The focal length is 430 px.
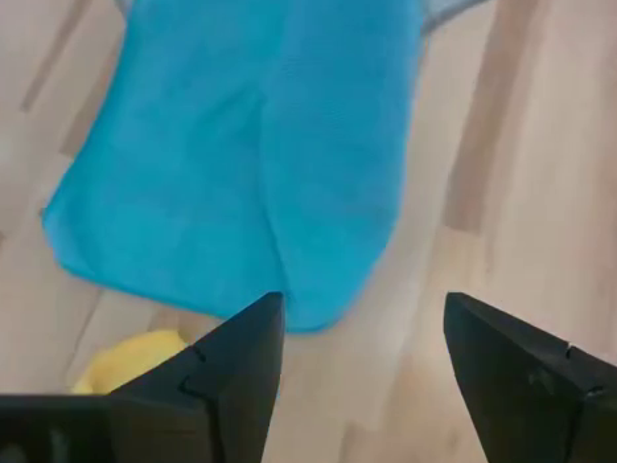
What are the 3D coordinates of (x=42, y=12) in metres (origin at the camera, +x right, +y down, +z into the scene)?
(-0.245, -0.202, 0.402)

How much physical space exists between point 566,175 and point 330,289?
0.19m

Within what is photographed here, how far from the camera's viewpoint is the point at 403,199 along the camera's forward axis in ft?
1.04

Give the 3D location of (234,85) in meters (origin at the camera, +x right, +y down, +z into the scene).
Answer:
(-0.060, -0.119, 0.352)

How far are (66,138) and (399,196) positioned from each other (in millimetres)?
277

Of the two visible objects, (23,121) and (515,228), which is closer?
(515,228)

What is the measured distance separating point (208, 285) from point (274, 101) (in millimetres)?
153

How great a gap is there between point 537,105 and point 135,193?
0.32m

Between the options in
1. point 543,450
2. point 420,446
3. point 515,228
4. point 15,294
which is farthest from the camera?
point 15,294

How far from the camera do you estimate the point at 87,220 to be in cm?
33.1

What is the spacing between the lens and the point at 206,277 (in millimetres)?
312

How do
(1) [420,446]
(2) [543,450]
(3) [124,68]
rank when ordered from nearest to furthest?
(2) [543,450] < (1) [420,446] < (3) [124,68]

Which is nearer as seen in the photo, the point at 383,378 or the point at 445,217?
the point at 383,378

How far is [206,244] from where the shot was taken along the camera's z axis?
318 mm

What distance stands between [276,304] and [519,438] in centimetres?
5.4

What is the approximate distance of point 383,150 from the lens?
0.33 m

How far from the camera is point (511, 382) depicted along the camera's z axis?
74 millimetres

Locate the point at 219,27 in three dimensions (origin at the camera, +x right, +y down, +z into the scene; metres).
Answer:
(-0.076, -0.175, 0.371)

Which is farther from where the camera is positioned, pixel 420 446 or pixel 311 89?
pixel 311 89

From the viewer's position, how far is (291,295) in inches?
11.88

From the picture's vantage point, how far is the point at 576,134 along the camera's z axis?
1.038 ft

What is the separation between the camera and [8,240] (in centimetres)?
34.0
